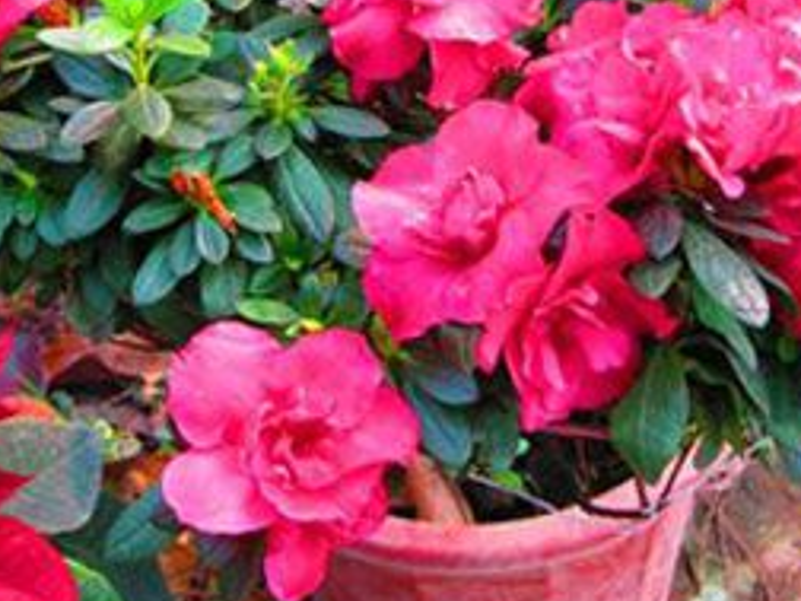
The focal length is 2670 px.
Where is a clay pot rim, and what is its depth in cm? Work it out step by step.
Pixel: (529, 529)
Edges: (338, 558), (732, 472)
Size in pixels = sqrt((732 - 338)^2 + (558 - 472)^2) = 403 px
Real size: about 13.9 cm
Distance from the camera = focal length * real size / size in pixels = 2670 * 13.9 / 403 = 92.1 cm
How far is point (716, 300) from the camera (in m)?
0.77
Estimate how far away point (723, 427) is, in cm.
81.4
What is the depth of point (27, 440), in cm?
77.9
